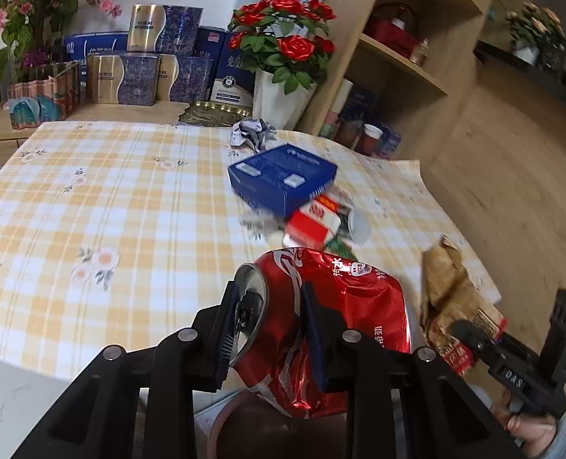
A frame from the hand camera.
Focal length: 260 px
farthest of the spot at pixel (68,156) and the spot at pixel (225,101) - the spot at pixel (225,101)
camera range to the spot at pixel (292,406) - 9 centimetres
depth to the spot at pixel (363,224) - 45 centimetres
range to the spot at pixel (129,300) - 24 centimetres
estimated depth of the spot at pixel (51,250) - 23 centimetres
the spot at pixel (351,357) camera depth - 7 centimetres
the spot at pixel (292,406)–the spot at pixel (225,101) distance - 91 centimetres
